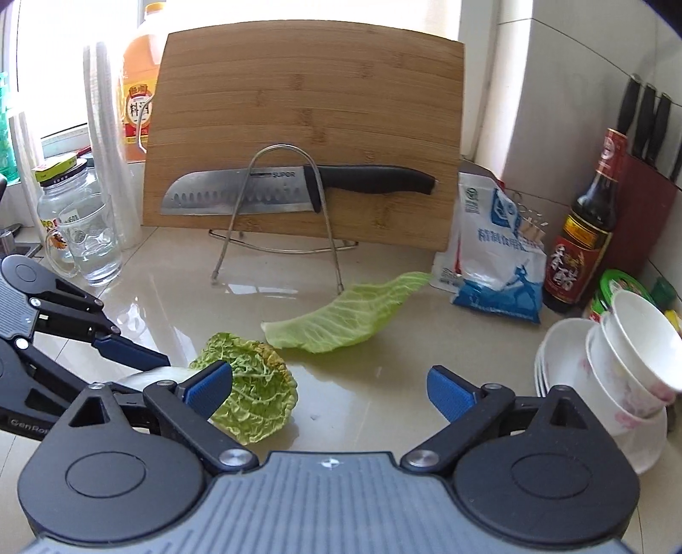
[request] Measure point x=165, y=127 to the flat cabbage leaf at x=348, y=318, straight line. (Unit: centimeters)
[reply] roughly 29.6 centimeters
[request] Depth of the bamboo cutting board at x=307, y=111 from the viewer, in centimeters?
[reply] roughly 28.8 centimeters
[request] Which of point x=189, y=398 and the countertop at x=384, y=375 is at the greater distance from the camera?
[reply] the countertop at x=384, y=375
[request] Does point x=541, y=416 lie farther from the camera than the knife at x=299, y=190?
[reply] no
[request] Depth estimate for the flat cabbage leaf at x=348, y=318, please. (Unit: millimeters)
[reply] roughly 294 millimeters
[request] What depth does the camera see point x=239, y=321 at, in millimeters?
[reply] roughly 304 millimeters
